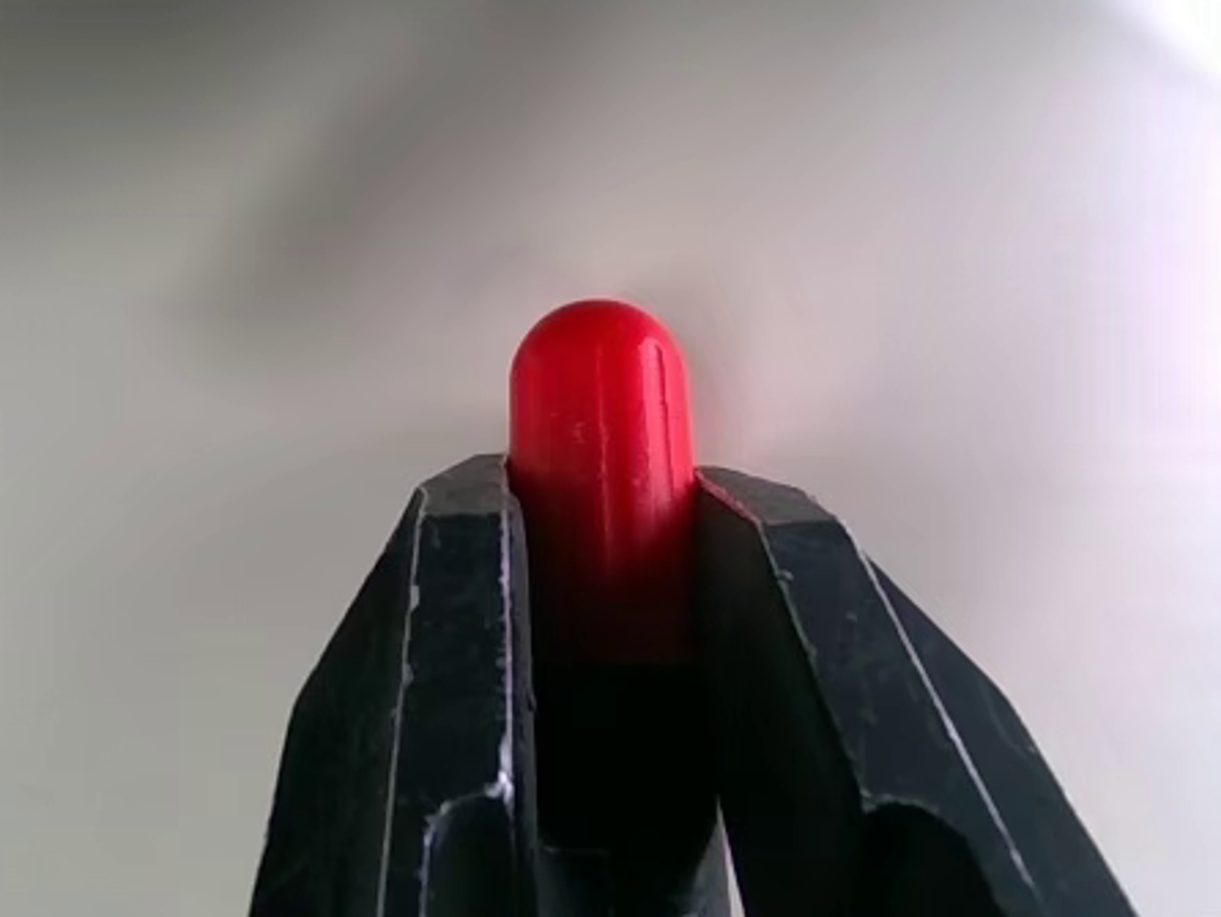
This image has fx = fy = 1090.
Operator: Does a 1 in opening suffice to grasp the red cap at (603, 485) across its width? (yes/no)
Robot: Yes.
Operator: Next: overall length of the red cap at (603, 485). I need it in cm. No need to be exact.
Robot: around 3 cm
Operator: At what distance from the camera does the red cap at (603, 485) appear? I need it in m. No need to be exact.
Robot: Depth: 0.09 m.
